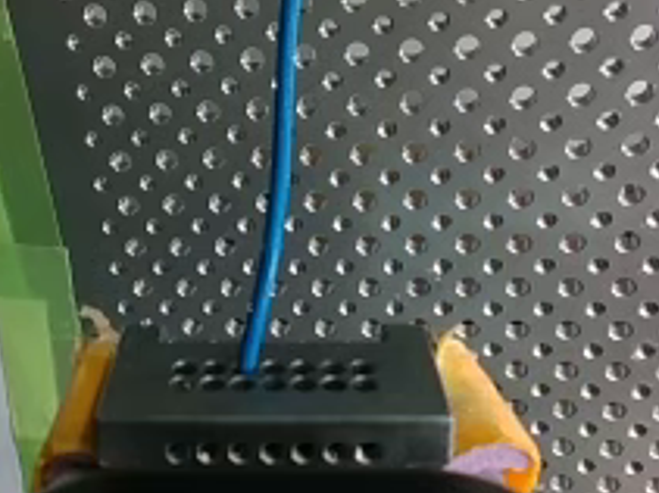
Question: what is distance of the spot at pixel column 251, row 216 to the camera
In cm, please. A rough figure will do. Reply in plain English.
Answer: I'd say 39 cm.

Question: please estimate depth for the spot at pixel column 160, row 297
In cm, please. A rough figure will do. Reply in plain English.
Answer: It's 41 cm away.

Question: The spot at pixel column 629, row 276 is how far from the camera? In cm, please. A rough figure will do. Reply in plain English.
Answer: 38 cm, roughly.

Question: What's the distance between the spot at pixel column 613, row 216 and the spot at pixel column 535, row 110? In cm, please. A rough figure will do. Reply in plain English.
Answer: Approximately 5 cm.

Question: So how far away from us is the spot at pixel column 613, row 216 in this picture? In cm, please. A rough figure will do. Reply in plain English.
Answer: Roughly 37 cm.

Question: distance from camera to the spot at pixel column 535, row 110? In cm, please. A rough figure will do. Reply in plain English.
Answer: That's 36 cm.

